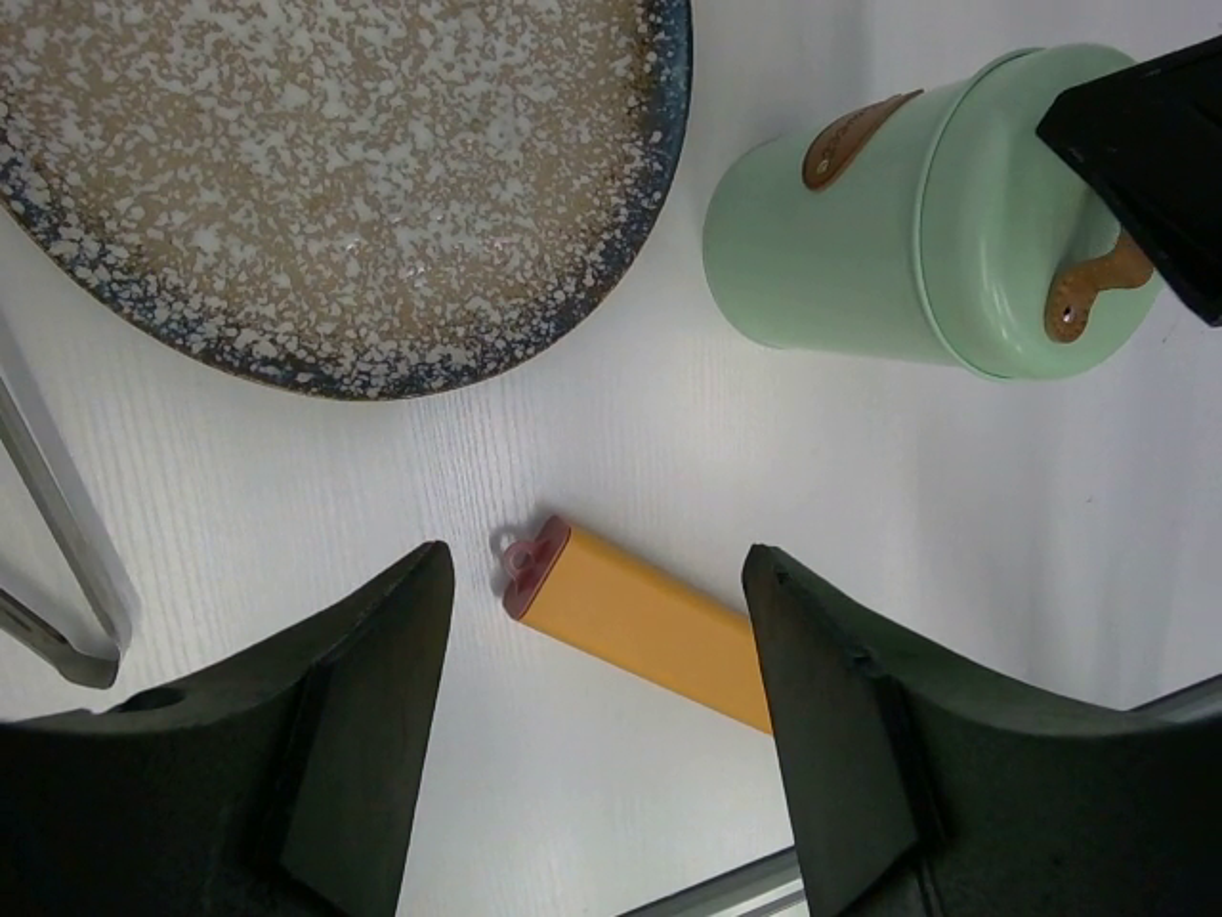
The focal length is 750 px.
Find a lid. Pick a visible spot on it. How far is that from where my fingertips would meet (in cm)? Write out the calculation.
Where the fingertips would meet: at (604, 562), depth ≈ 14.9 cm
Lid: at (1012, 218), depth ≈ 22.5 cm
Ahead = object depth - fingertip depth = 22.5 - 14.9 = 7.6 cm
Right of the fingertips ≈ 12.3 cm
Down from the fingertips ≈ -9.4 cm
Distance = √(ahead² + right² + down²) = √(7.6² + 12.3² + (-9.4)²) = 17.2 cm
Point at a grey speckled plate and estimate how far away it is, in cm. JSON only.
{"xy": [333, 354], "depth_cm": 29.8}
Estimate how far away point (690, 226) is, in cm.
35.9
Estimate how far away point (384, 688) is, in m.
0.10
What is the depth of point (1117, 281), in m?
0.23
